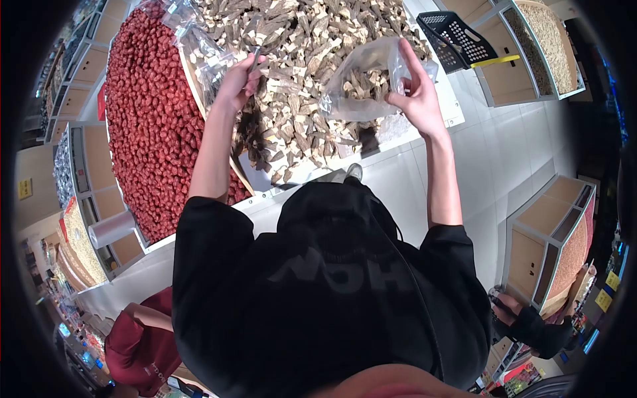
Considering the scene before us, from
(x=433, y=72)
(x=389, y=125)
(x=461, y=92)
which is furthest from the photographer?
(x=461, y=92)

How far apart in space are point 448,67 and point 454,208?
1.118 meters

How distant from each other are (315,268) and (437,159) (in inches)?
9.50

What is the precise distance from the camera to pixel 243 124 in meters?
0.478

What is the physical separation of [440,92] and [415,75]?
42.1cm

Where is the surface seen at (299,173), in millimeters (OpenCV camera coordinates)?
(-70, -59, 572)

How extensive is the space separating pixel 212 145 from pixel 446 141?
1.254 ft

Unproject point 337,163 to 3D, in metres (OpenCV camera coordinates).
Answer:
(0.037, -0.087, 0.579)

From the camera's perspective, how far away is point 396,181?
152.2 centimetres

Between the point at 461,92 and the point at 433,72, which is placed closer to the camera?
the point at 433,72

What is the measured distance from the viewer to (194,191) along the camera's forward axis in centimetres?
31.5

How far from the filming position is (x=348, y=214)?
0.460 meters

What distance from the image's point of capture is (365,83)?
417mm

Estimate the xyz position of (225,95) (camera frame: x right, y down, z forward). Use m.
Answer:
(-0.174, -0.173, 0.294)

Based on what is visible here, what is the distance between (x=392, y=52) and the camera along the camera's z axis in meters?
0.245

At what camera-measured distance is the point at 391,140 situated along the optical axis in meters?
0.565

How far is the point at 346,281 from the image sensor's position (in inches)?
9.70

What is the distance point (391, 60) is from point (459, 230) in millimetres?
317

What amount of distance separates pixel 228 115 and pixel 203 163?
0.098 metres

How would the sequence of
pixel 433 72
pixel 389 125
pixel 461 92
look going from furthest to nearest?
pixel 461 92
pixel 389 125
pixel 433 72

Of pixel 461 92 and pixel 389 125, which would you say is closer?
pixel 389 125

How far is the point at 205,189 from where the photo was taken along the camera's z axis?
0.319 meters
